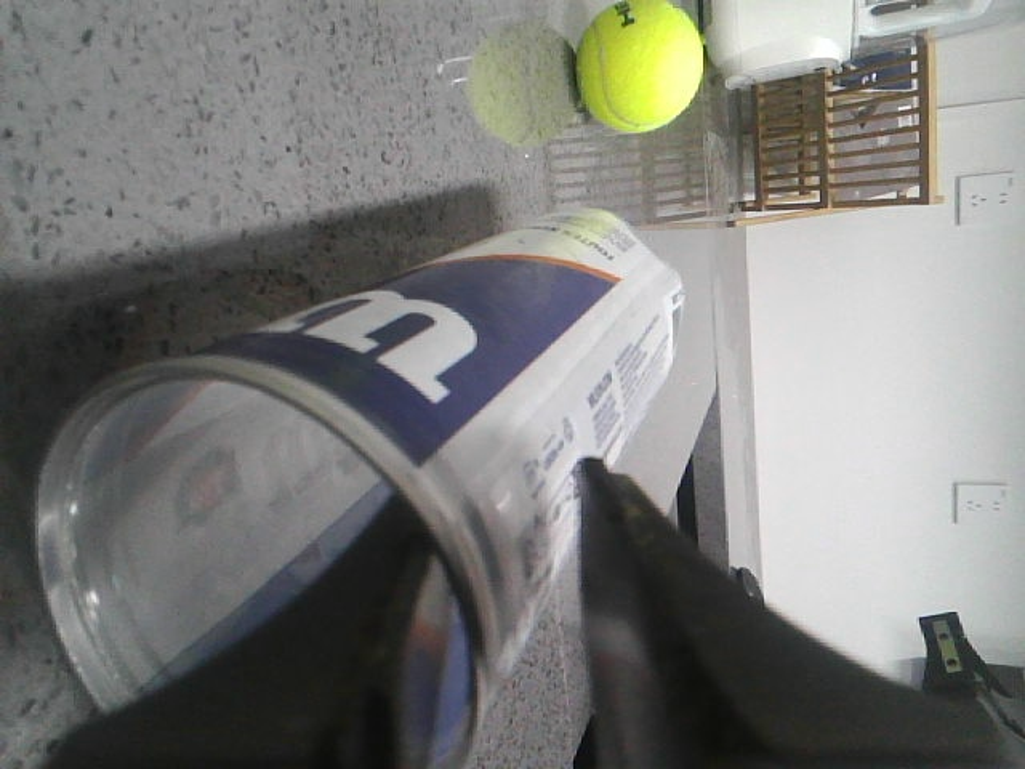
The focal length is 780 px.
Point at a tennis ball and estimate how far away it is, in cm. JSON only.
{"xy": [638, 55], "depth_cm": 38.6}
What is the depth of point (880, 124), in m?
1.08
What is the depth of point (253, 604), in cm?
14.8
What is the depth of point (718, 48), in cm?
89.8
